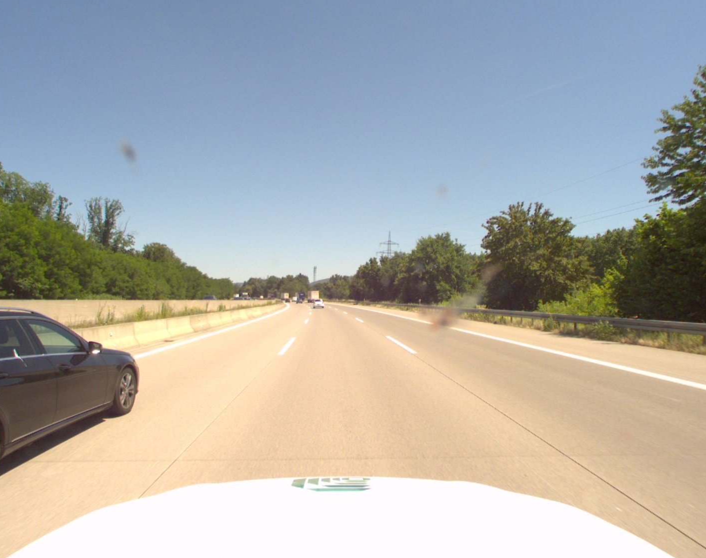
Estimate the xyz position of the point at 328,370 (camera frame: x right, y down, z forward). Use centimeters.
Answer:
(-56, 192, 1018)

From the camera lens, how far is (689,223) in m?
17.5

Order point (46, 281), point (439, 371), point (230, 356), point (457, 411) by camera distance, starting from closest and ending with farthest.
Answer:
point (457, 411) → point (439, 371) → point (230, 356) → point (46, 281)

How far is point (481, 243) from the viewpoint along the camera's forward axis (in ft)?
135

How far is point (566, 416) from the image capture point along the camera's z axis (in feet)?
20.3

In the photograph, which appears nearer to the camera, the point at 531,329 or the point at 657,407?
the point at 657,407

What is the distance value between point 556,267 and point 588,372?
26806 millimetres

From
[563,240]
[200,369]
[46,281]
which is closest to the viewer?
[200,369]

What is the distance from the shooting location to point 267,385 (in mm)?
8497

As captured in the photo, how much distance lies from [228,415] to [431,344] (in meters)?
10.4

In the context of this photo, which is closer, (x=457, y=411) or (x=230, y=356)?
(x=457, y=411)

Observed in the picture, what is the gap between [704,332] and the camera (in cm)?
1324

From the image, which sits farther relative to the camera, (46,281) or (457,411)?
(46,281)

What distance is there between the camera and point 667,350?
13.2 m

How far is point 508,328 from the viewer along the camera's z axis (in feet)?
74.6

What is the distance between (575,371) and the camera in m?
9.91

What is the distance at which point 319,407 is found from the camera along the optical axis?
22.1ft

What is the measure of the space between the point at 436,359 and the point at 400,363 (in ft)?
3.96

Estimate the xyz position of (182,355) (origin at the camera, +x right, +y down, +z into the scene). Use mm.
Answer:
(-4852, 2153, 13353)

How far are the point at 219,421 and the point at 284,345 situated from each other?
10050mm

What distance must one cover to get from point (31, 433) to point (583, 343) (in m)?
15.1

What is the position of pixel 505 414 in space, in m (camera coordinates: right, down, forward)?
(1.90, 1.70, 6.21)

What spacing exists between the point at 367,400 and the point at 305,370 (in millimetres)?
3356
